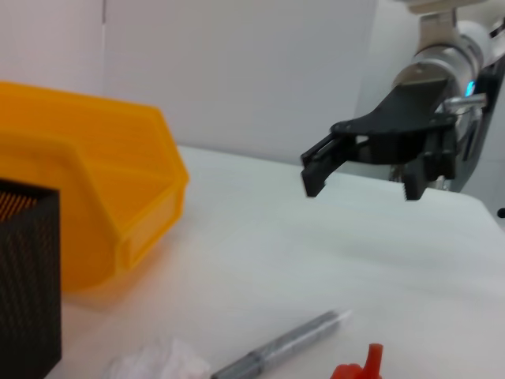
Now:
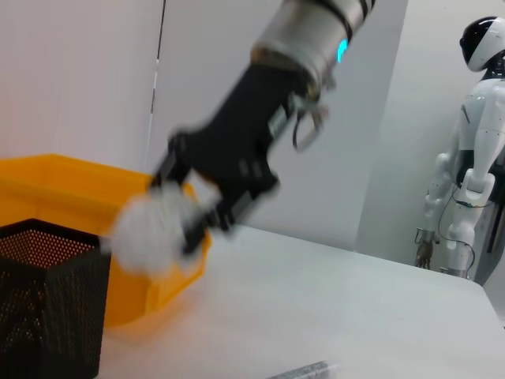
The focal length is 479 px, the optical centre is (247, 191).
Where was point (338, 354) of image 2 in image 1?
[346, 302]
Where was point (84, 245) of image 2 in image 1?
[25, 200]
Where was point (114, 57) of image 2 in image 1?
out of view
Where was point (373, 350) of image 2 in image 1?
[383, 293]
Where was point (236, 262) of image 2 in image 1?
[216, 198]
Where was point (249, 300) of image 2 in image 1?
[237, 242]
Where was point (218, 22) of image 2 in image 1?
out of view
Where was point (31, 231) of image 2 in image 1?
out of view
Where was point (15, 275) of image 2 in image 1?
out of view
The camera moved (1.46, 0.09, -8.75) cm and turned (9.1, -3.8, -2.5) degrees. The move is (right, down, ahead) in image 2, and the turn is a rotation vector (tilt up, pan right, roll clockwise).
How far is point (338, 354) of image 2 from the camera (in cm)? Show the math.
In image 1: (346, 302)
Lens distortion: small
With the camera's turn undone = (346, 302) rotated by (-9.1, 3.8, 2.5) degrees = (379, 394)
Shift in x = 379 - 338 = 41 px
Pixels from centre = 379 - 247 = 132 px
Depth = (focal length · move right - pixels from centre · move ahead) / shift = (479 · 1.46 - 132 · (-8.75)) / 41 = (699.34 - (-1155)) / 41 = 1854.34 / 41 = 45.2 cm
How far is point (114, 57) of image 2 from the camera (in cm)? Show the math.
In image 1: out of view, so can't triangulate
Estimated depth ≈ 72.5 cm
